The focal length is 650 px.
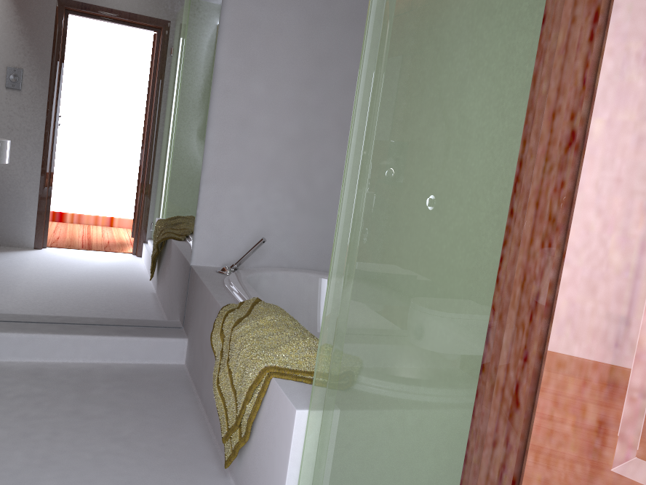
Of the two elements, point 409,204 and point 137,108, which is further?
point 137,108

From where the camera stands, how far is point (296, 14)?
3218mm

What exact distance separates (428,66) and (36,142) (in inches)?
87.5

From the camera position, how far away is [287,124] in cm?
330

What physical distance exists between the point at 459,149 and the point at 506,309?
0.41 m

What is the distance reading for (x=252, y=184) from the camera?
3293 mm

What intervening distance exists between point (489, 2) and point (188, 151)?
226 cm

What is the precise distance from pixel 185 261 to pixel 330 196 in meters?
0.83

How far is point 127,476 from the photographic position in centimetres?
207

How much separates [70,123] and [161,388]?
1256mm

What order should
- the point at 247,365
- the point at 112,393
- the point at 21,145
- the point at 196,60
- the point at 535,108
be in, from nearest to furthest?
the point at 535,108
the point at 247,365
the point at 112,393
the point at 21,145
the point at 196,60

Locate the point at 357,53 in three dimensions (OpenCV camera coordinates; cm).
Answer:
(18, -99, 336)

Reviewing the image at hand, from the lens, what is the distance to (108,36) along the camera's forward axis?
293cm

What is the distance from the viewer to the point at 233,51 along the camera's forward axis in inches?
124

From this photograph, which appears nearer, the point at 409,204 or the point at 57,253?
the point at 409,204

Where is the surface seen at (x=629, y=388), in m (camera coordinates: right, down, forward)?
(0.29, 0.14, 0.61)

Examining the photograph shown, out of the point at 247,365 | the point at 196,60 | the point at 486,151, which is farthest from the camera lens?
the point at 196,60

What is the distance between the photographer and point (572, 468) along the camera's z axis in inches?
25.4

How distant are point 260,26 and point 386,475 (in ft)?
8.09

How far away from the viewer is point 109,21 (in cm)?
292

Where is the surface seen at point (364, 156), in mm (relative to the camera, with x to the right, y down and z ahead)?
(98, -201, 1512)

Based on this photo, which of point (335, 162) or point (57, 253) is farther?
point (335, 162)

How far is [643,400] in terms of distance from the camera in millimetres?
604
